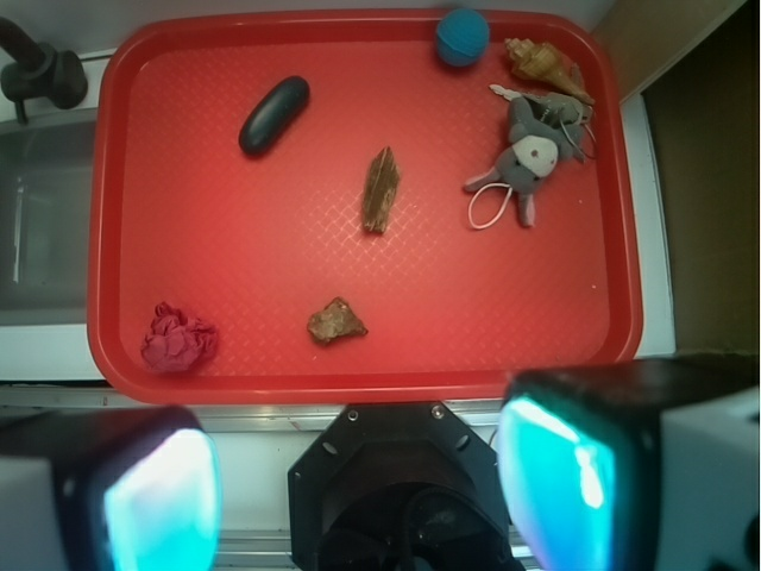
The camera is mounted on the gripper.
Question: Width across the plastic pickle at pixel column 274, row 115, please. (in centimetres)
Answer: 2.6 centimetres

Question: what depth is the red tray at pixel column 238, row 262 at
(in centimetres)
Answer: 29.5 centimetres

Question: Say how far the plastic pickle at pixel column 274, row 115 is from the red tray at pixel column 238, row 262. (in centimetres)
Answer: 11.2 centimetres

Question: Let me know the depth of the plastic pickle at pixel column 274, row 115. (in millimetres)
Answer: 287 millimetres

